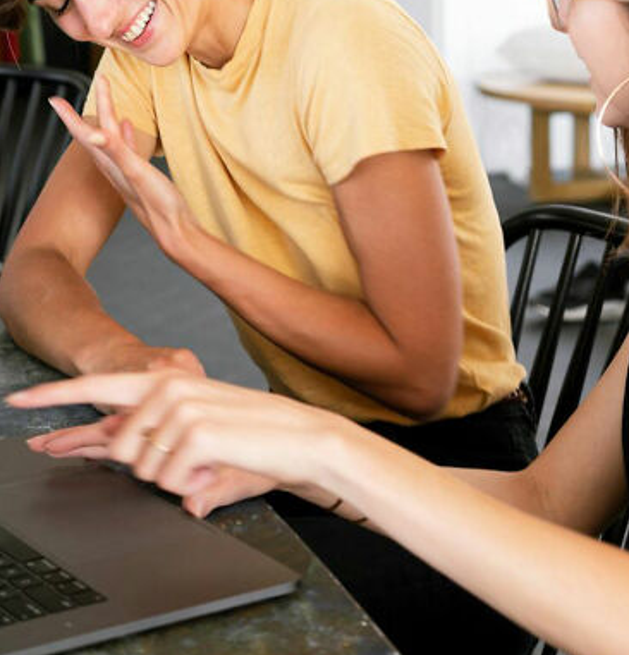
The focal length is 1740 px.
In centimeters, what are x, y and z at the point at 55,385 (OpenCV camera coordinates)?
(-17, 4, 114)

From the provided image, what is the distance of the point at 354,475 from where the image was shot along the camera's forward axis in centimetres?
102

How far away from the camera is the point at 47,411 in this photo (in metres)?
1.54

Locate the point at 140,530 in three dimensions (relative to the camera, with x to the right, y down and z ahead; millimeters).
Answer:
(-121, 141, 1226)

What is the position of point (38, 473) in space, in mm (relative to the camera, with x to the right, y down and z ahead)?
(-211, 112, 1348)

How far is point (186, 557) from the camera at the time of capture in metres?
1.17

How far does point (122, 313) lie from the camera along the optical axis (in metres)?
4.92

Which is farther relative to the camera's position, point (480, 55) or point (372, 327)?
point (480, 55)

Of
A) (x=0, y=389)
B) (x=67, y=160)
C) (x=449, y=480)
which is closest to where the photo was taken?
(x=449, y=480)

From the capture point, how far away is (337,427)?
1.04 metres

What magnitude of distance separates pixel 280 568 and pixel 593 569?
0.81 feet

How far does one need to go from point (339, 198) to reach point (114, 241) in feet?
14.3

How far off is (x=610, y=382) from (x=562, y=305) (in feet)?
1.32

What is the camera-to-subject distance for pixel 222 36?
1857 mm

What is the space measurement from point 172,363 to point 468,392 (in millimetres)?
435

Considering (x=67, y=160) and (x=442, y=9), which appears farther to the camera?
(x=442, y=9)

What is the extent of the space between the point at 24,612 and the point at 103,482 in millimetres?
268

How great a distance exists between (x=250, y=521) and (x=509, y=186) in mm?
5877

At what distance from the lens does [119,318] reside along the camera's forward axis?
4.82m

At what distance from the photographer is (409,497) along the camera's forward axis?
1.01 metres

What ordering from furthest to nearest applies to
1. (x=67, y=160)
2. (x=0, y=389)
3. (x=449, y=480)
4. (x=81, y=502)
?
(x=67, y=160) > (x=0, y=389) > (x=81, y=502) > (x=449, y=480)

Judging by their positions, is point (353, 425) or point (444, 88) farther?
point (444, 88)

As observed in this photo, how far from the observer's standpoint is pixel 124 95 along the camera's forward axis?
198 cm
